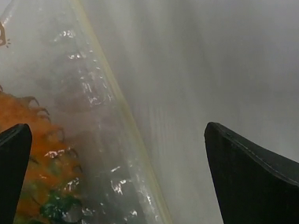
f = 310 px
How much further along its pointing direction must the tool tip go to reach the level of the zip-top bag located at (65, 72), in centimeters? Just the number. 8
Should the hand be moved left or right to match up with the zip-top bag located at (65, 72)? left
